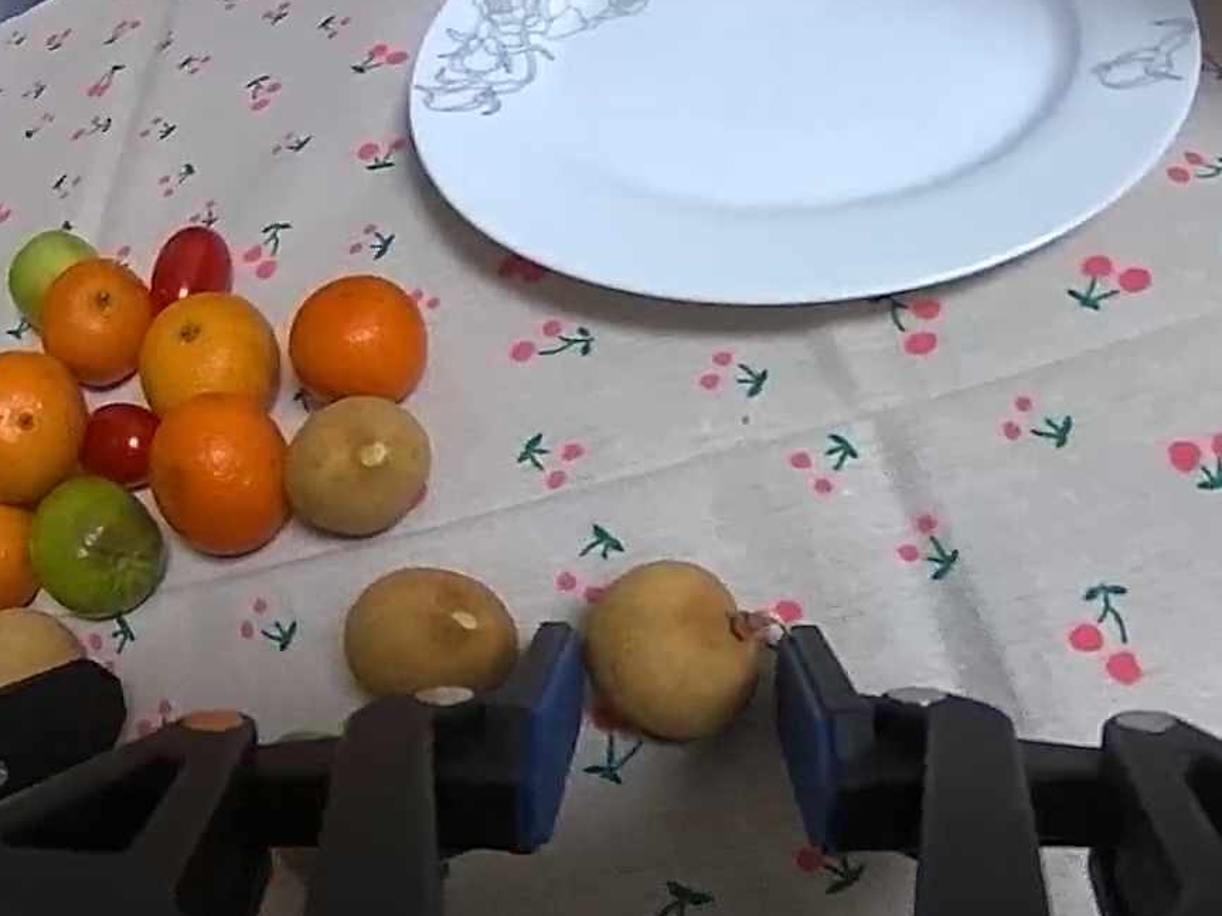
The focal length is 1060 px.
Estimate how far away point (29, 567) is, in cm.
20.6
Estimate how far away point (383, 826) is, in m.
0.073
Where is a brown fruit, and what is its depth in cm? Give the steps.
Location: (354, 456)
Edge pixels: (358, 397), (358, 535)
Size in the image = 535 - 397 = 138 px
Physical size ≈ 2.7 cm
Distance from the camera = focal length · physical size / size in the image = 1060 · 2.7 / 138 = 20.7 cm
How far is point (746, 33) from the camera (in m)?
0.271
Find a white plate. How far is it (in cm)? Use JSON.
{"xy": [819, 67], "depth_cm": 25.8}
